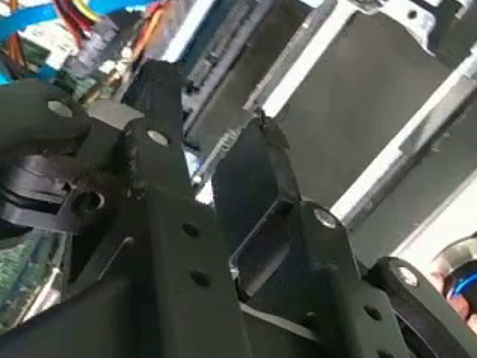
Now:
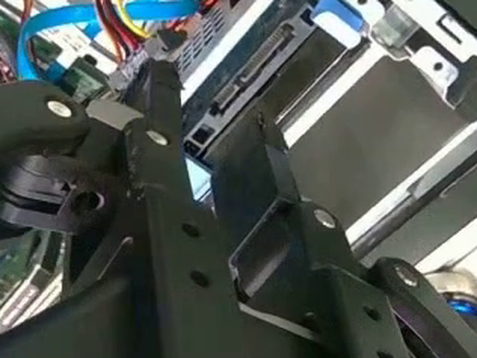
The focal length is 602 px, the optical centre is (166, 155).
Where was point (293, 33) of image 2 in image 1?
[256, 0]
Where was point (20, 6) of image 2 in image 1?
[7, 14]
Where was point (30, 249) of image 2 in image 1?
[49, 255]
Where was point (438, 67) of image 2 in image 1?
[412, 15]
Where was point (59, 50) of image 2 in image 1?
[47, 52]
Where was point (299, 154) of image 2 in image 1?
[304, 129]
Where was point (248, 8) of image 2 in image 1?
out of view
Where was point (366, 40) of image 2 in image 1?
out of view
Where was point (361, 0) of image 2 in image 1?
out of view
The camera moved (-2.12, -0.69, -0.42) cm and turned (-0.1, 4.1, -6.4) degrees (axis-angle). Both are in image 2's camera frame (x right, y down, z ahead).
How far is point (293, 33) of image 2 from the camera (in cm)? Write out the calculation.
Match in image 1: (256, 0)
Lens distortion: small
Without the rotation = (256, 0) rotated by (0.1, -4.1, 6.4) degrees = (229, 9)
Disparity in x = 229 - 293 = -64 px
Pixels from centre = 229 - 166 = 63 px
Depth = (focal length × move right - pixels from centre × move ahead) / disparity = (602 × (-2.12) - 63 × (-0.42)) / (-64) = (-1276.24 - (-26.46)) / (-64) = -1249.78 / (-64) = 19.5 cm
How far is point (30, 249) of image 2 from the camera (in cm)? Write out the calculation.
Match in image 1: (49, 255)
Lens distortion: small
Without the rotation = (49, 255) rotated by (0.1, -4.1, 6.4) degrees = (-7, 239)
Disparity in x = -7 - 30 = -37 px
Pixels from centre = -7 - 166 = -173 px
Depth = (focal length × move right - pixels from centre × move ahead) / disparity = (602 × (-2.12) - (-173) × (-0.42)) / (-37) = (-1276.24 - 72.66) / (-37) = -1348.9 / (-37) = 36.5 cm
